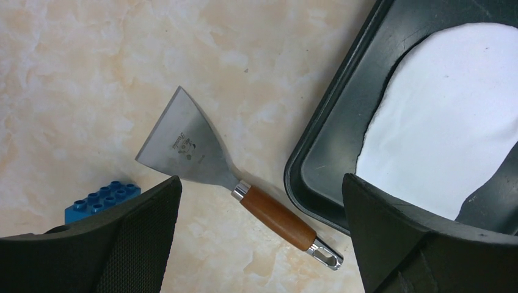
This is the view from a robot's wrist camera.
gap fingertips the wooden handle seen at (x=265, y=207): 100 mm
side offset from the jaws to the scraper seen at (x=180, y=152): Left by 82 mm
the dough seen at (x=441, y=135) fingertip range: 180 mm
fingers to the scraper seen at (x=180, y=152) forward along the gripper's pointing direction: 82 mm
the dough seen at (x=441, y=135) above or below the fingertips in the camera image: Above
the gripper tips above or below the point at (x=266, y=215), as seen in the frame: Above
